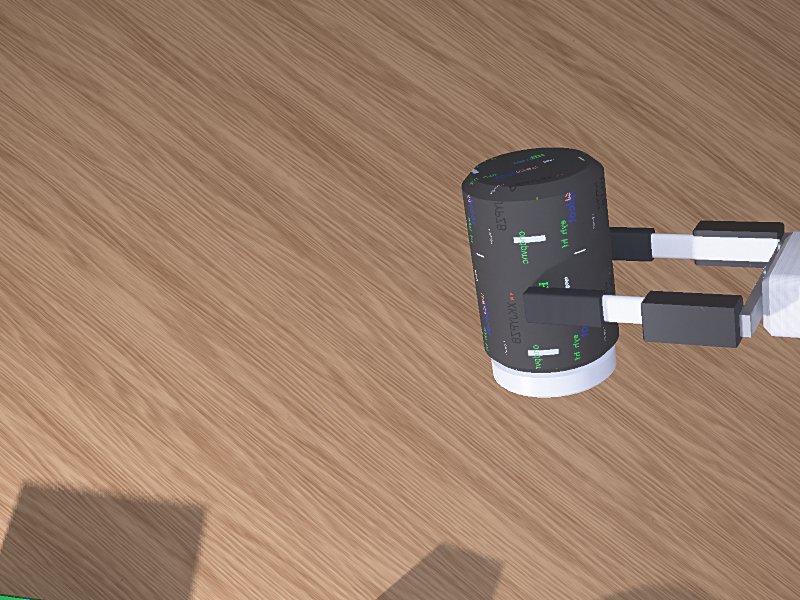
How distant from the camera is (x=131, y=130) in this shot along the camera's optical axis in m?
1.013

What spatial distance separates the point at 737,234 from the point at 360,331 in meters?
0.380

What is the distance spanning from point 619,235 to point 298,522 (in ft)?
1.227

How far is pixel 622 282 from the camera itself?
97.2cm

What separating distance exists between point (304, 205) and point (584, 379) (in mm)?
395

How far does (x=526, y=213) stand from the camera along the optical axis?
0.620 m

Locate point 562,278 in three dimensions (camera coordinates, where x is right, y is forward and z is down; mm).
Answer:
(85, 634, -11)

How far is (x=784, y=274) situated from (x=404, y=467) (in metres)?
0.422

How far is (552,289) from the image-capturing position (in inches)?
24.64

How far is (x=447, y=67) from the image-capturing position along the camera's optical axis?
102.5 cm

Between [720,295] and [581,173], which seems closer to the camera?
[720,295]

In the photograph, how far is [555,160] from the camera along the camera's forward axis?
2.137ft

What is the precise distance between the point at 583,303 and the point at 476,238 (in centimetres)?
7.1

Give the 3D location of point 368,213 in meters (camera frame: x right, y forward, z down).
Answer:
(-0.026, 0.991, -0.070)

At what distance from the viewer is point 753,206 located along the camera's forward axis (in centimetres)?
98.8

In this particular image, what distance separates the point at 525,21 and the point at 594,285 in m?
0.453

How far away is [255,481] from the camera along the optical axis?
0.934 metres

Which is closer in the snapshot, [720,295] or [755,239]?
[720,295]

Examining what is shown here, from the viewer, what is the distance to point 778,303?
58.2 centimetres

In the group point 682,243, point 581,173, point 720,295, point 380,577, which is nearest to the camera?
point 720,295

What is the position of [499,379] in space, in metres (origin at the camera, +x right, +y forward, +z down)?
(0.056, 0.683, 0.045)

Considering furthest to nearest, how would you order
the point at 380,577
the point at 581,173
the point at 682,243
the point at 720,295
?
the point at 380,577
the point at 682,243
the point at 581,173
the point at 720,295
